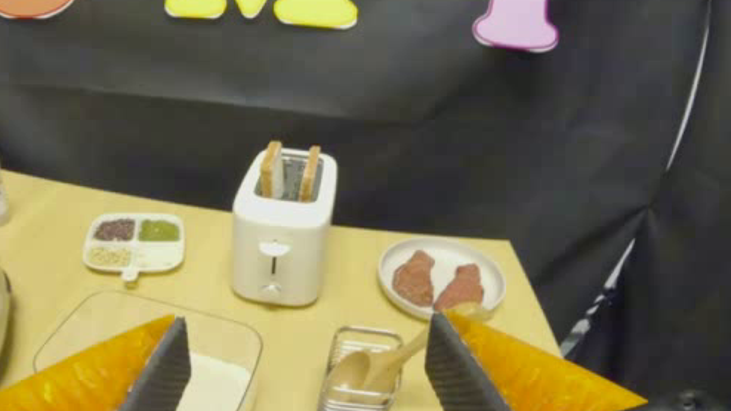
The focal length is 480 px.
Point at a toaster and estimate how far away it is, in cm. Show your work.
Pixel: (283, 225)
Endpoints: (232, 219), (326, 233)
Size in pixels = sqrt((326 - 232)^2 + (233 - 219)^2) = 95 px
Physical size: about 11.6 cm
Distance = focal length * physical size / size in pixels = 480 * 11.6 / 95 = 58.6 cm
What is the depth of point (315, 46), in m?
0.858
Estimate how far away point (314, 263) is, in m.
0.597
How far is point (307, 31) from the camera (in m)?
0.853
